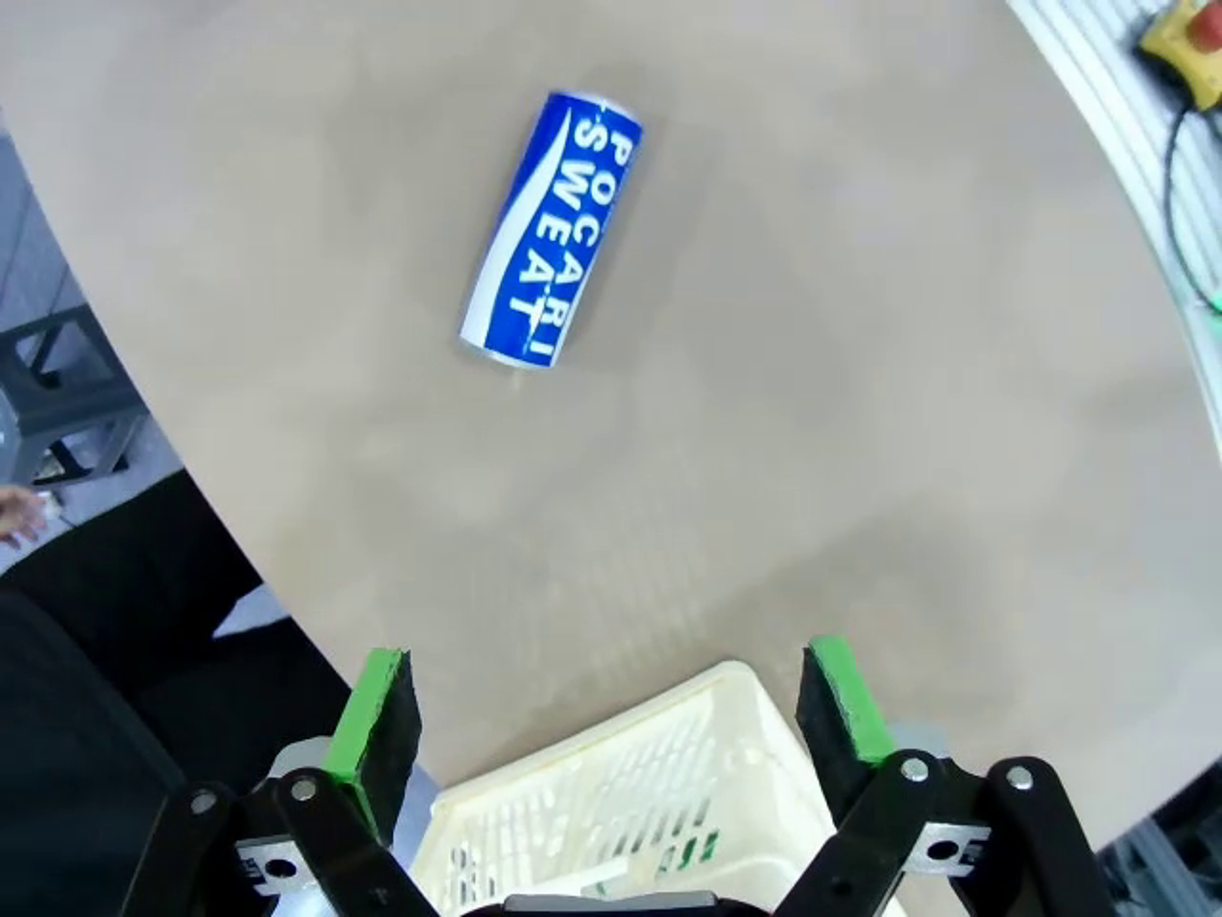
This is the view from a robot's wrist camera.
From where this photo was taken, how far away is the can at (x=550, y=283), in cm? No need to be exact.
Depth: 32 cm.
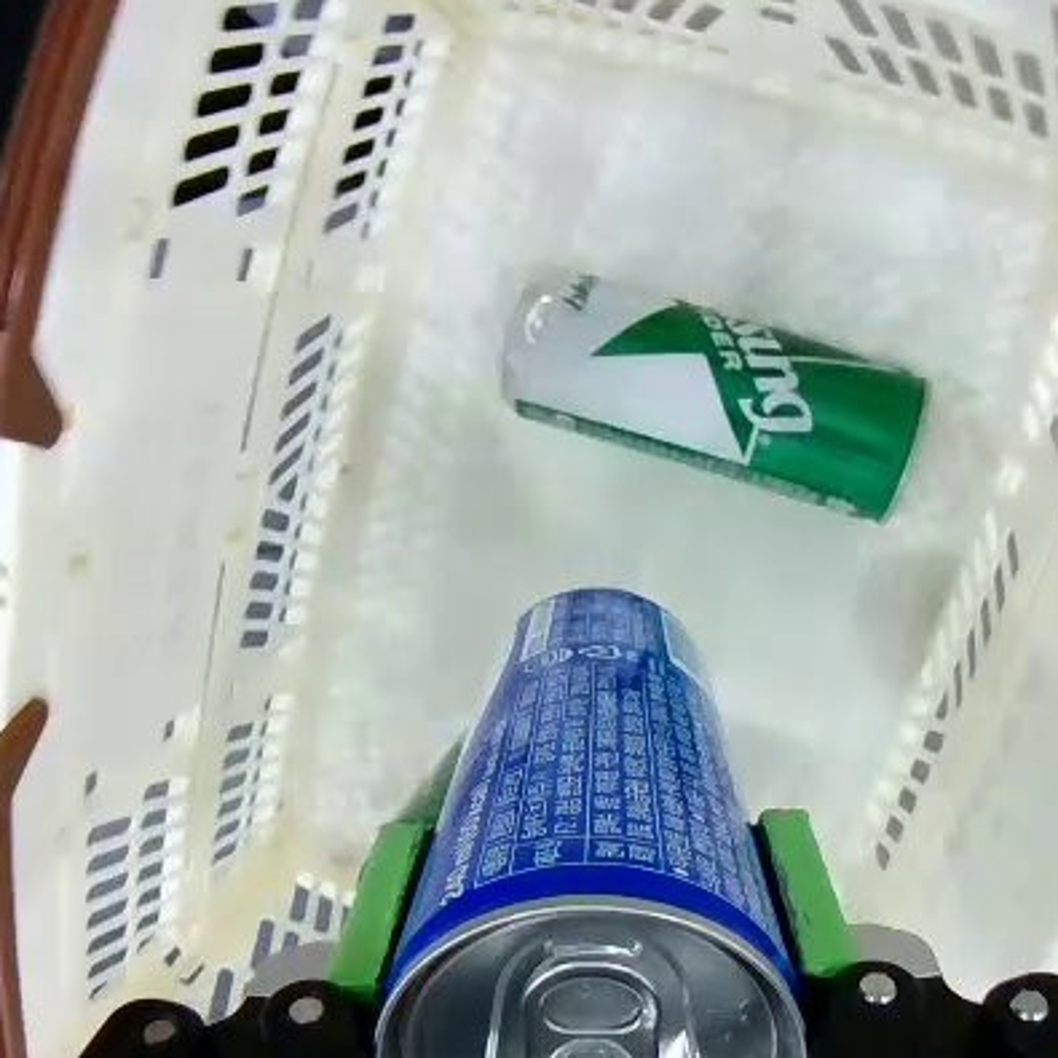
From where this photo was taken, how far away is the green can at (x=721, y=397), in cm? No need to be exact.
Depth: 29 cm.
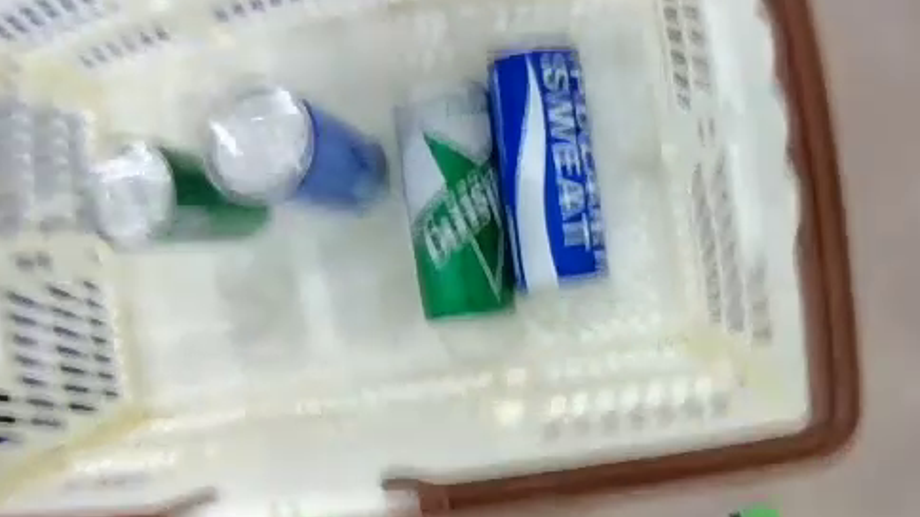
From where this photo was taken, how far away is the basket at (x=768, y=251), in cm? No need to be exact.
Depth: 23 cm.
